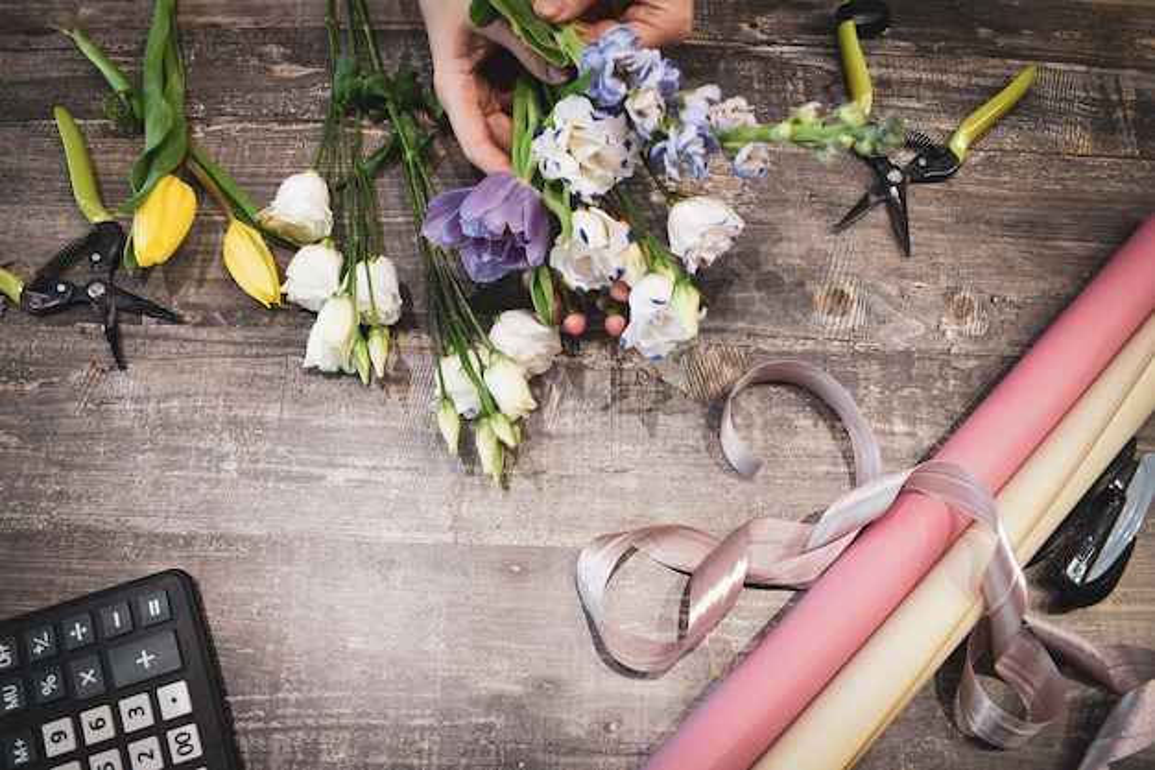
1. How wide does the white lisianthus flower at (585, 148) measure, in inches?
Looks like 2.0 in.
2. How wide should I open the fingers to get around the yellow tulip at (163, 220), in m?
0.032 m
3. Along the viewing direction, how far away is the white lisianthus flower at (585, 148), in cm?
The depth is 78.7 cm.
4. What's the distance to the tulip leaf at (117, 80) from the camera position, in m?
It's 0.945 m away.
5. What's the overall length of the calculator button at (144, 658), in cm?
That's around 3.7 cm.
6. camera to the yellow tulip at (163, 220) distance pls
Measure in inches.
Around 35.3 in.
